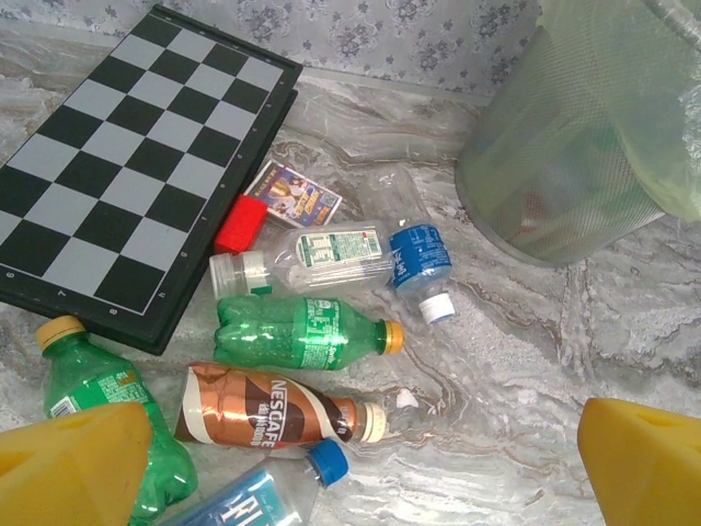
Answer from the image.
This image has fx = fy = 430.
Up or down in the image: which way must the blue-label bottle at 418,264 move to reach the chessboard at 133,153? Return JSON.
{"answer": "up"}
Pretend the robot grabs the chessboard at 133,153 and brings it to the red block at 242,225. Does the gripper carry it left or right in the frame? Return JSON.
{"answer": "right"}
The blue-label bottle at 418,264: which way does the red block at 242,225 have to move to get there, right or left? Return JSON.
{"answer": "right"}
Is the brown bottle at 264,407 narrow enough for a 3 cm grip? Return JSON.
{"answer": false}
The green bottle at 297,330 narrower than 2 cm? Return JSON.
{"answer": false}
